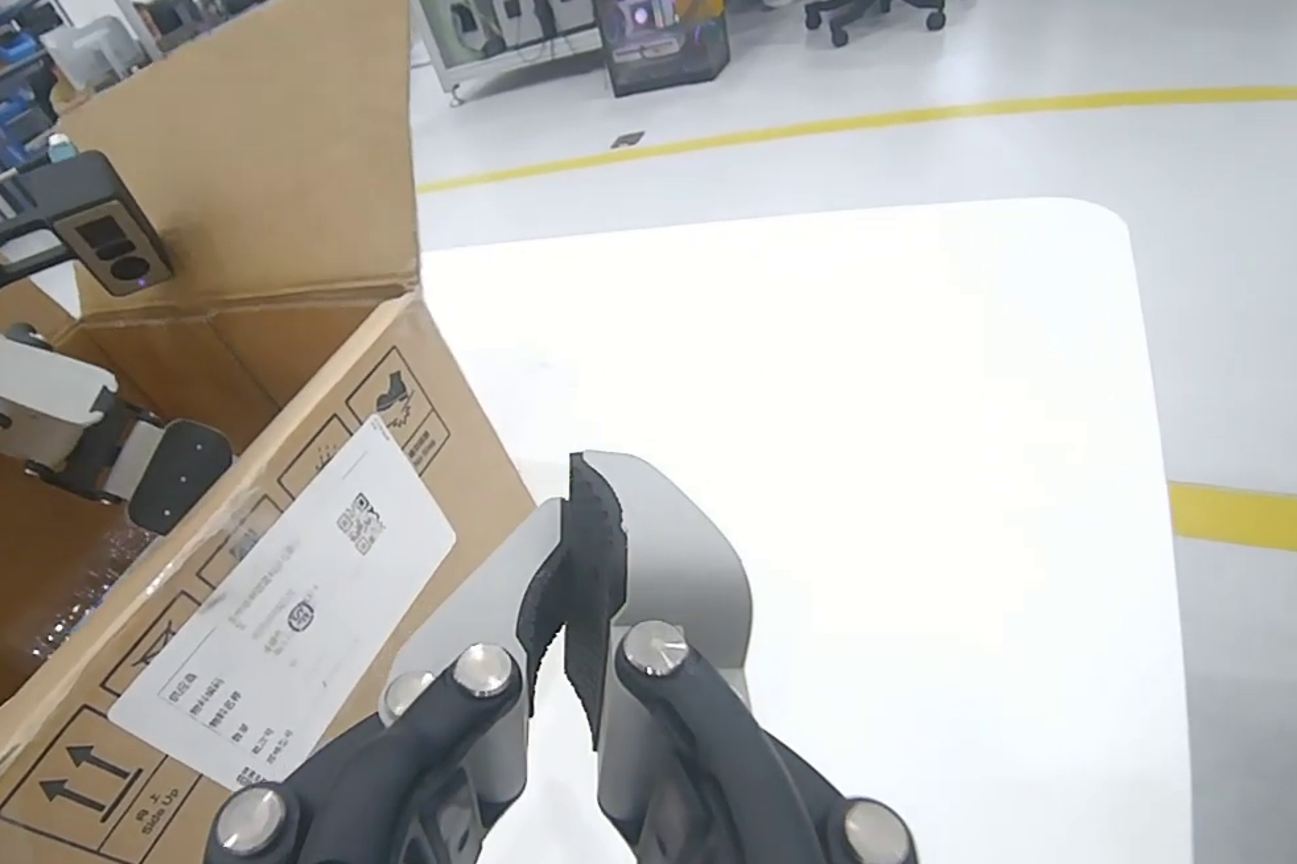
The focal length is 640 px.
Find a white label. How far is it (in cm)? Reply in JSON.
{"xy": [246, 688], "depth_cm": 20.5}
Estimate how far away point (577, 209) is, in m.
2.084
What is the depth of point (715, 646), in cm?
9.6
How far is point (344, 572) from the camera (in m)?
0.226
